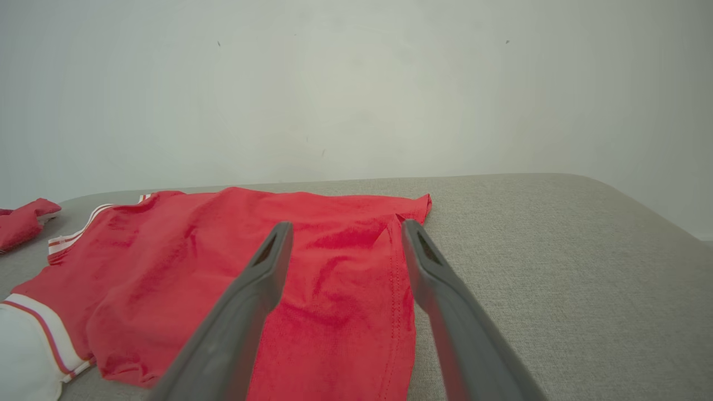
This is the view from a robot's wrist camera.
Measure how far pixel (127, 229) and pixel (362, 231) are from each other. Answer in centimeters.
Just about 28.9 cm.
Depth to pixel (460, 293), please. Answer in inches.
Its depth is about 2.9 in.
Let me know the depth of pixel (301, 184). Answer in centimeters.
Maybe 47.4 cm.
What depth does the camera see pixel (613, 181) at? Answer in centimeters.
61.1 cm from the camera.
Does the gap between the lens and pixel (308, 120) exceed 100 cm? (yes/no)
no
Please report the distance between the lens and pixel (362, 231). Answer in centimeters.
Approximately 28.5 cm.
